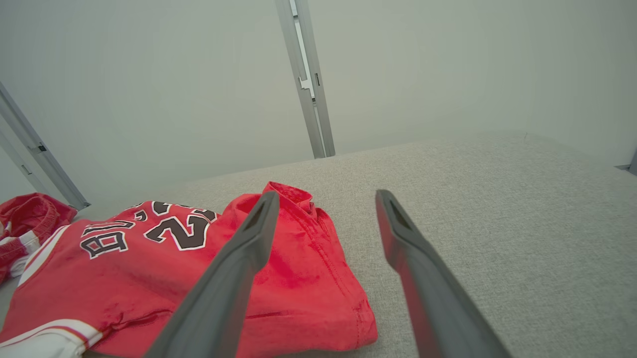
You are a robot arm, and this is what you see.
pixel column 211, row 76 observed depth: 727 millimeters
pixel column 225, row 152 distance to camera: 843 millimeters
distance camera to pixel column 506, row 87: 694 millimeters
